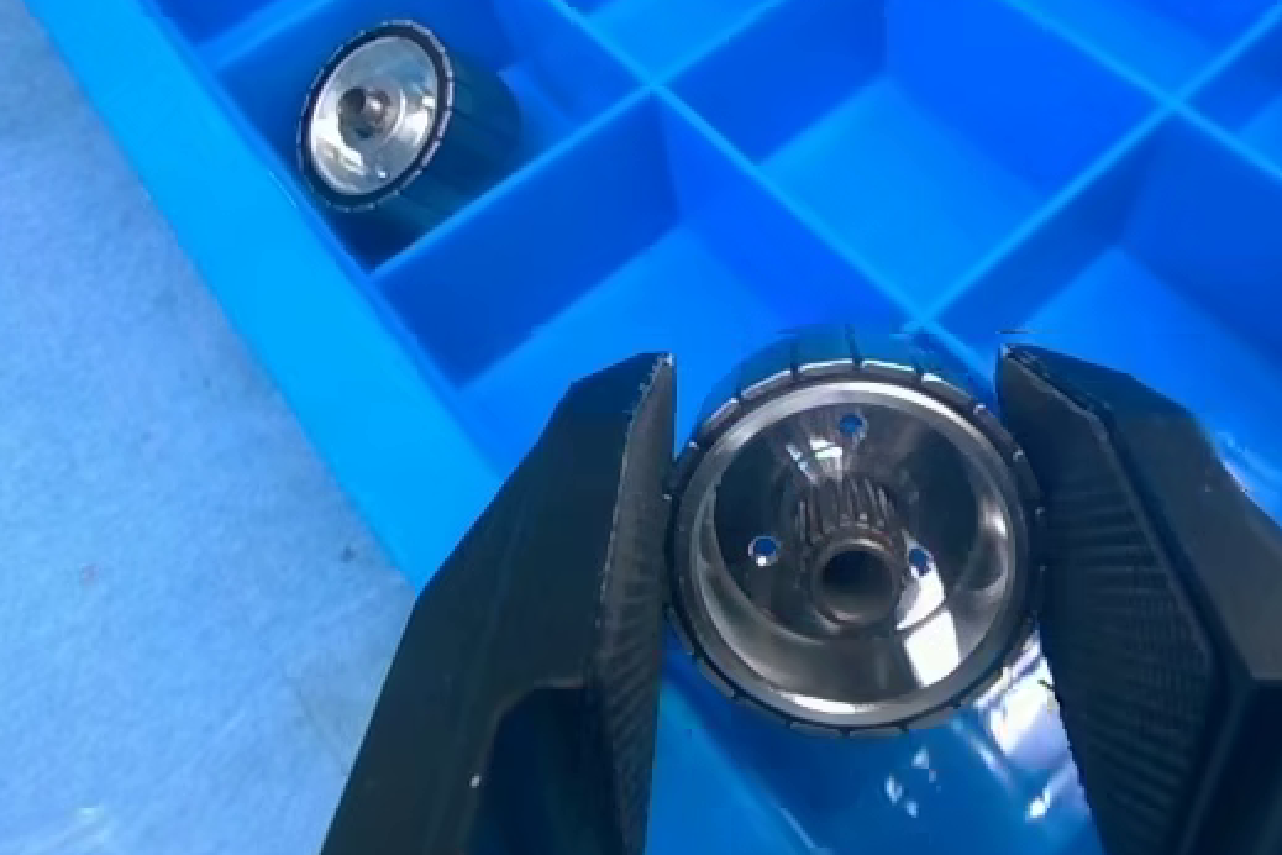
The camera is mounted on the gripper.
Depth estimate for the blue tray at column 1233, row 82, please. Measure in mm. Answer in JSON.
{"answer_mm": 152}
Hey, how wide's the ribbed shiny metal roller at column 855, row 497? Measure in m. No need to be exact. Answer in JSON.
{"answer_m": 0.03}
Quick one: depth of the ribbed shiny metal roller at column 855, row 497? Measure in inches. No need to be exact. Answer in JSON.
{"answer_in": 3}
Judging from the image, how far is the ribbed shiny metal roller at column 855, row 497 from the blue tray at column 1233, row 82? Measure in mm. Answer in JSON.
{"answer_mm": 111}
